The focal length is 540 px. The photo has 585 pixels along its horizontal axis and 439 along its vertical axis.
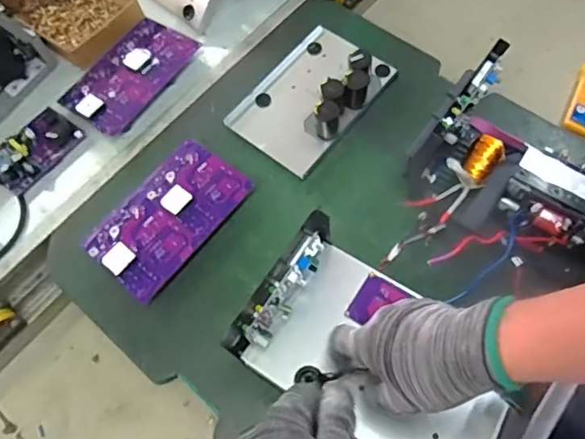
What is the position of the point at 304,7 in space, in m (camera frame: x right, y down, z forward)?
(0.020, -0.350, 0.859)

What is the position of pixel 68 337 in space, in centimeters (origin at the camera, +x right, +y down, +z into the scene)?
(-30.5, 15.8, 77.9)

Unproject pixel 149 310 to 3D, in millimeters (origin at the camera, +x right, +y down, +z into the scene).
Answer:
(-171, 106, 674)

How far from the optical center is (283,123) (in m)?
0.775

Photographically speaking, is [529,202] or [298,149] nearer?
[529,202]

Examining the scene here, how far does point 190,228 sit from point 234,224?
5.5 cm

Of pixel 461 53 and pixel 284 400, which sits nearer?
pixel 284 400

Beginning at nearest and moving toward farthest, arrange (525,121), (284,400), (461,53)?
(284,400) < (525,121) < (461,53)

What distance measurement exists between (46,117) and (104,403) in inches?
16.39

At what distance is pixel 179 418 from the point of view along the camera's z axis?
2.377 feet

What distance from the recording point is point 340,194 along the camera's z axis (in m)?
0.730

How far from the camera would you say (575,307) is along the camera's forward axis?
0.363 meters

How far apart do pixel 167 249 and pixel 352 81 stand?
33.2 cm

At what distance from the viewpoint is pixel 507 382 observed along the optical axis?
36.5cm

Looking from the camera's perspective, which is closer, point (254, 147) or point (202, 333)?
point (202, 333)

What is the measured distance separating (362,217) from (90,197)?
0.377m

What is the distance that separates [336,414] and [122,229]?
41.2 centimetres

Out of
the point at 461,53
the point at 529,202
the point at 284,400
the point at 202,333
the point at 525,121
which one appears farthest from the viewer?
the point at 461,53

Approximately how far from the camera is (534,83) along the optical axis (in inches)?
34.17

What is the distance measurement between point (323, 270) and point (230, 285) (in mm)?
161

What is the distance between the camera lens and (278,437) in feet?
1.280

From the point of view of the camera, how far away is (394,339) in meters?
0.414

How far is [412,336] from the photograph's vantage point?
1.345 feet
